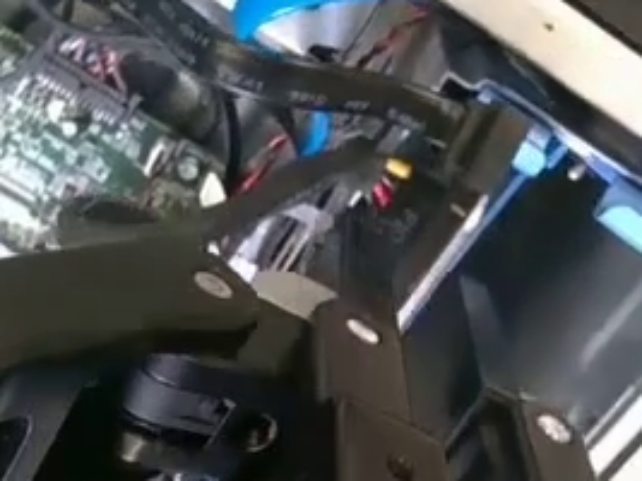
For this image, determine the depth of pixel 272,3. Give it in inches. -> 6.7
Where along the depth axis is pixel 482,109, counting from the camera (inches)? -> 6.1
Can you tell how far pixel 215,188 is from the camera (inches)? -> 13.0
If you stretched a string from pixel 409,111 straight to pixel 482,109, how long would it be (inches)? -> 0.5
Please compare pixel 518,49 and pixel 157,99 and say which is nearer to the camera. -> pixel 518,49
